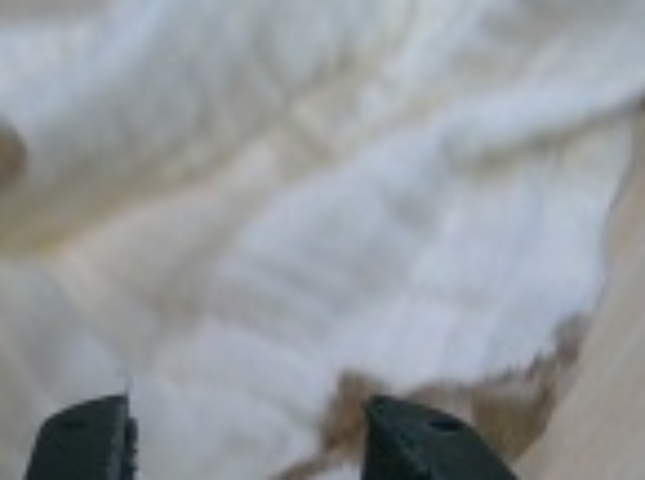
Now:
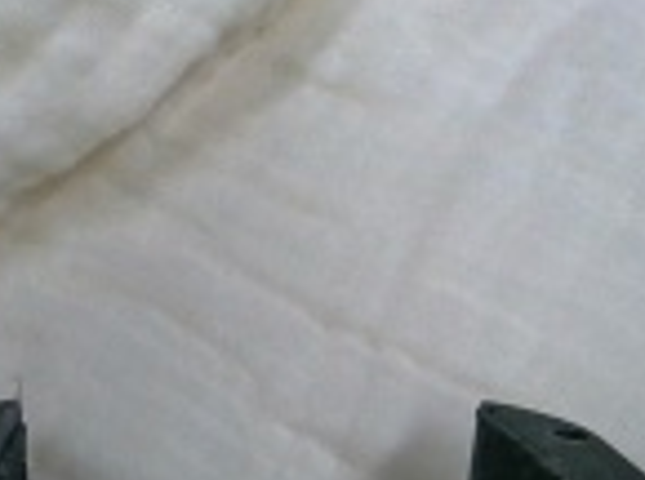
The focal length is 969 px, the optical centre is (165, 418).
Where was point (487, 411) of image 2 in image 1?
on the gripper
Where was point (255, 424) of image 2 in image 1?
out of view
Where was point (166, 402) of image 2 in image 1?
out of view
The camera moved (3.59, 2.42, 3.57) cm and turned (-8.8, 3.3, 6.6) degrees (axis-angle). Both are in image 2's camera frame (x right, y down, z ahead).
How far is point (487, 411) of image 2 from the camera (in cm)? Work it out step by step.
In image 1: it moves with the camera, so can't triangulate
Depth by eye ≈ 9.4 cm
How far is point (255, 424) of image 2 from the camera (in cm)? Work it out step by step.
In image 1: out of view, so can't triangulate
Depth by eye ≈ 11.9 cm
